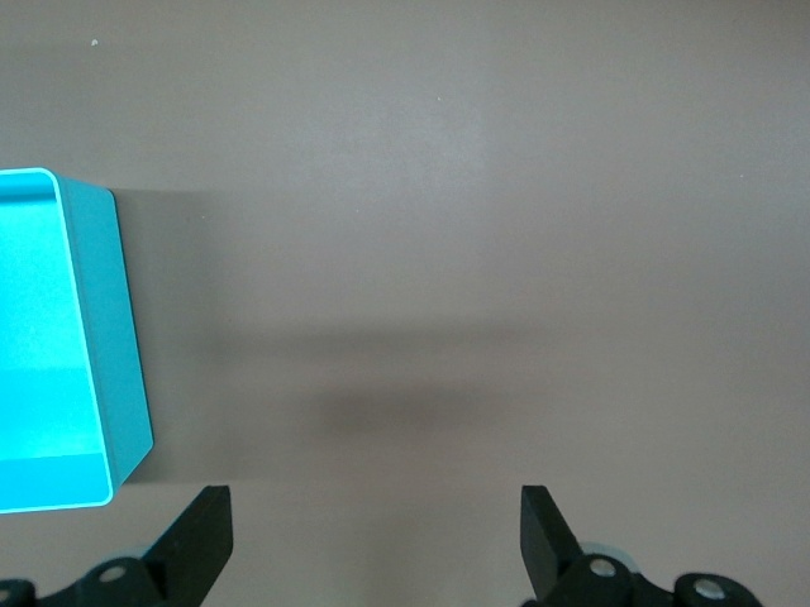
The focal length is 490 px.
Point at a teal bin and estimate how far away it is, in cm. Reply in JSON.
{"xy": [74, 414], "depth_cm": 57.2}
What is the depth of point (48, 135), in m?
0.515
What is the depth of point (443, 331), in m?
0.563
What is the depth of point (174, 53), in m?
0.503
